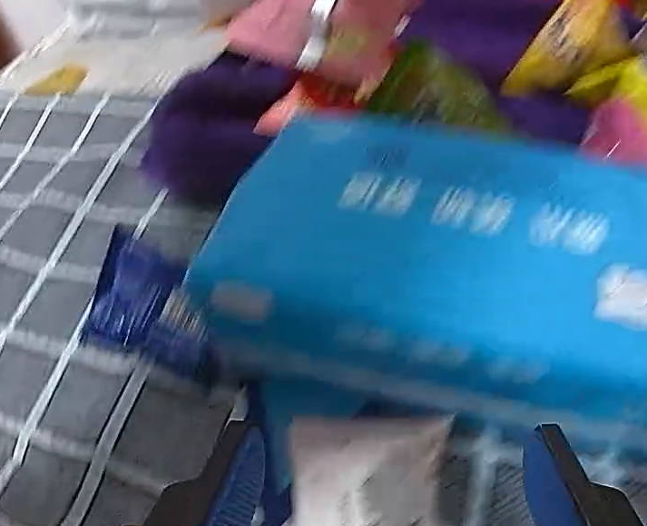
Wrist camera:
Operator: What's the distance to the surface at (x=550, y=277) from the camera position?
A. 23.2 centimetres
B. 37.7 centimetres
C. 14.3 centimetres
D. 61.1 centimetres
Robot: C.
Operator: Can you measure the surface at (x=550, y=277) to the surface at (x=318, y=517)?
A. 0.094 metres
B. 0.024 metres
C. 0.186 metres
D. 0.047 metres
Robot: A.
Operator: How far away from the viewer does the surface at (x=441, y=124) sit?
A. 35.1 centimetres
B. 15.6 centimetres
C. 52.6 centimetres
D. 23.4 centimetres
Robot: D.
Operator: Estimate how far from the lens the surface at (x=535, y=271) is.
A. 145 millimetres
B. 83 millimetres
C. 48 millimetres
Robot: A.
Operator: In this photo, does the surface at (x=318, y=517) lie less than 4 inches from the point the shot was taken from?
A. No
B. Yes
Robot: A.
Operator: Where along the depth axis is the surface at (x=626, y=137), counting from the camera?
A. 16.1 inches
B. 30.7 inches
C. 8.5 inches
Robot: C.
